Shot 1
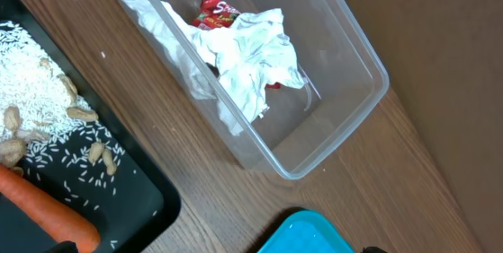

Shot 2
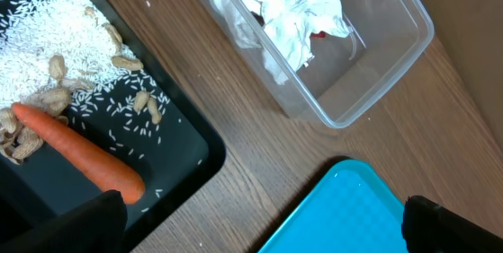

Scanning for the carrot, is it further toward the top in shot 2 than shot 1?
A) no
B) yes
B

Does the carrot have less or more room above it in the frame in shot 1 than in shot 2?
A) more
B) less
A

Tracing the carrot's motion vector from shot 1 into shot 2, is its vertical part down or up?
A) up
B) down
A

